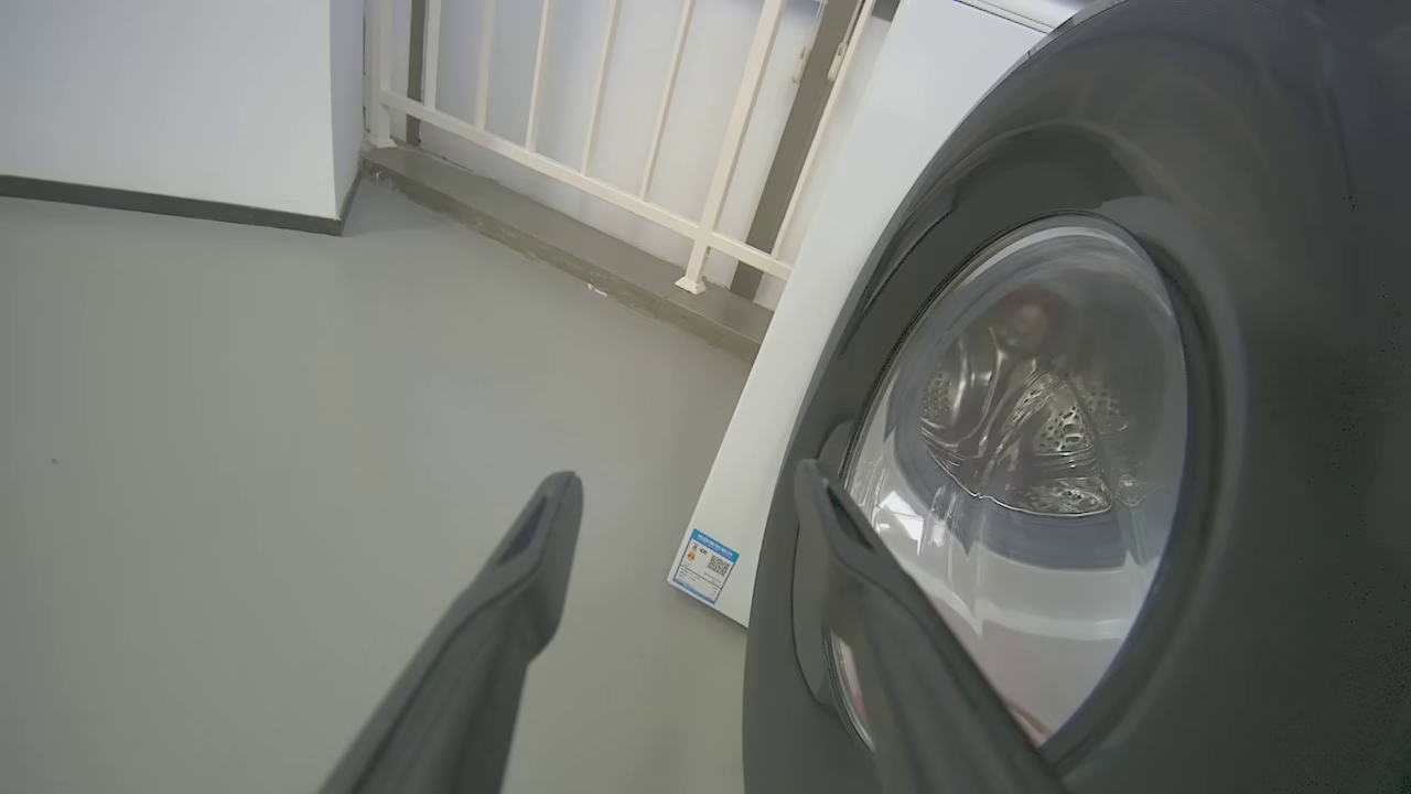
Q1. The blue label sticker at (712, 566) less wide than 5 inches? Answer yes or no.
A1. Yes.

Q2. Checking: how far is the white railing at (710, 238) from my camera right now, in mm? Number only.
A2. 1233

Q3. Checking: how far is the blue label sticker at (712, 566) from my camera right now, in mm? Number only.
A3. 634

